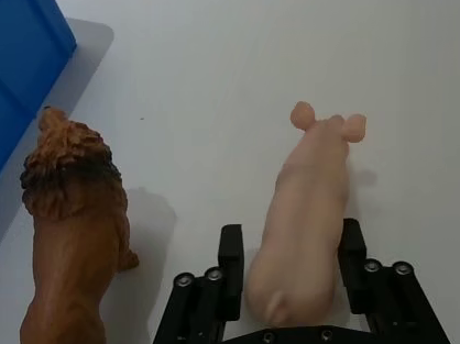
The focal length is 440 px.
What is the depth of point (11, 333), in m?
0.174
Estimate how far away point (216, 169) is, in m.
0.214
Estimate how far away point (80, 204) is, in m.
0.145
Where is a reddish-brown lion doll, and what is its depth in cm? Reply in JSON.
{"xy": [72, 250], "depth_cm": 14.2}
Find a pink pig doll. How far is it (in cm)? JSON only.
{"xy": [307, 217], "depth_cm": 15.8}
